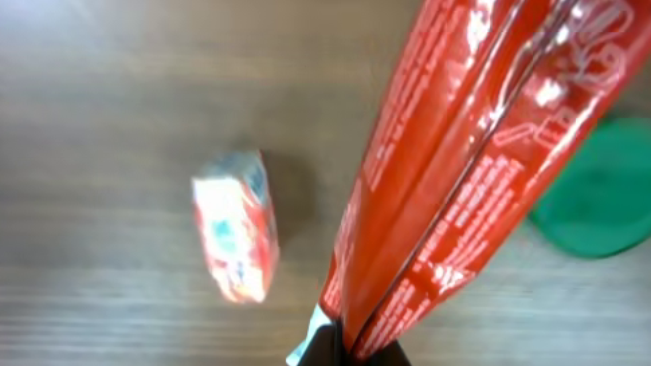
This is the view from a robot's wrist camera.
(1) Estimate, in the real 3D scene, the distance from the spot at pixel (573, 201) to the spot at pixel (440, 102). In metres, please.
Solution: It's about 0.149 metres.
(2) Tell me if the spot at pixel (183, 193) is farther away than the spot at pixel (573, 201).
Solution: yes
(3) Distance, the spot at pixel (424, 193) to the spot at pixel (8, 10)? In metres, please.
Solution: ~0.274 metres
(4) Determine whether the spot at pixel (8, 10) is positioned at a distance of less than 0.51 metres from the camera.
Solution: yes
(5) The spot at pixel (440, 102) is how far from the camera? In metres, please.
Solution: About 0.064 metres from the camera.
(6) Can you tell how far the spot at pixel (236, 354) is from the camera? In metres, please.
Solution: Somewhere near 0.327 metres.
